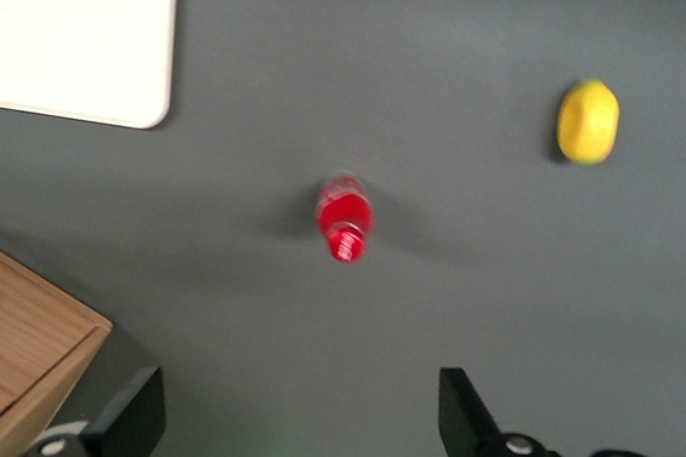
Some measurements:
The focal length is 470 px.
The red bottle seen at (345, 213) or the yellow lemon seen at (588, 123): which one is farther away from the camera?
The yellow lemon.
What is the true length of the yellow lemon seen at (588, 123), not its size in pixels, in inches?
3.5in.
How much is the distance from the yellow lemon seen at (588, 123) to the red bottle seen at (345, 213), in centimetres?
27.6cm.
